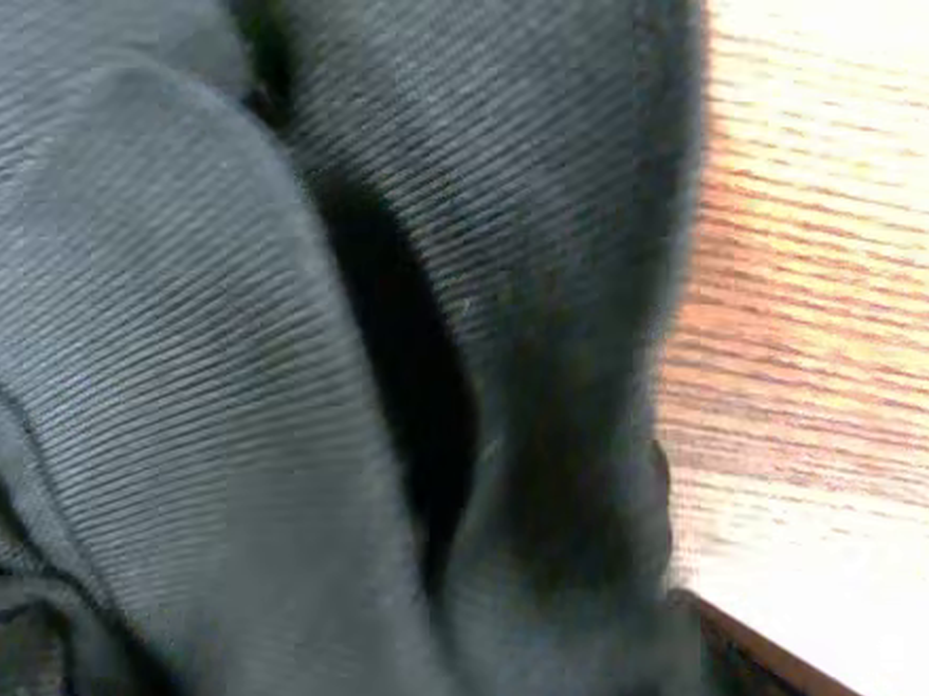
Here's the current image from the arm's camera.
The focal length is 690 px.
How far does the arm still need to advance before the fingertips are even with the black cloth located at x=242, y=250?
Answer:
approx. 2.8 centimetres
how far sideways is the black cloth from the tool tip
Answer:
left 1.7 centimetres
In the end effector frame, what up/down move lines me up with the black cloth?
Answer:
up 4.5 centimetres
